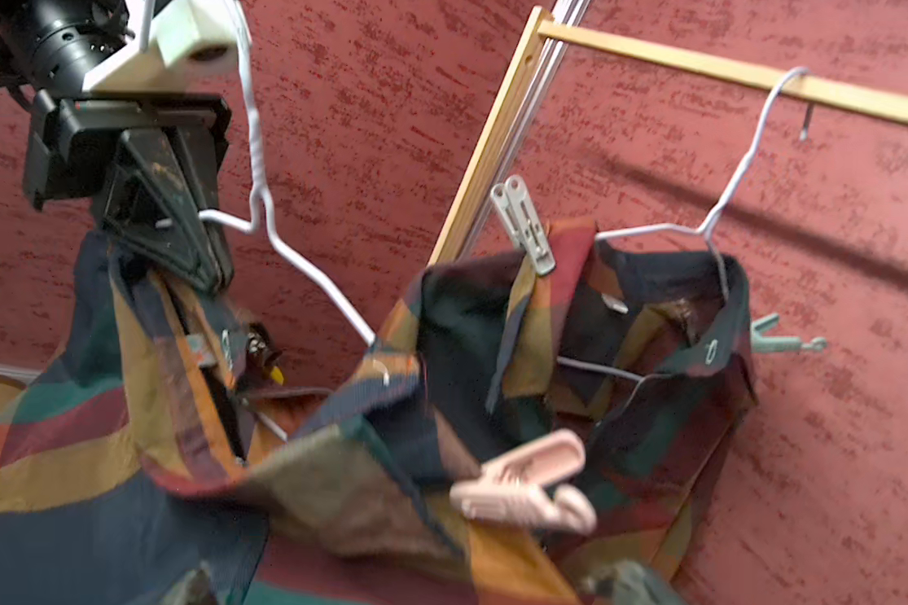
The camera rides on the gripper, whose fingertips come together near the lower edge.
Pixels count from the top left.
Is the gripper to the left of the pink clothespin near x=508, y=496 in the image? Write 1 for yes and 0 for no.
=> 1
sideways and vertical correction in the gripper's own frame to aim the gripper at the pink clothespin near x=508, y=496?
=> 1.4 inches right and 2.7 inches down
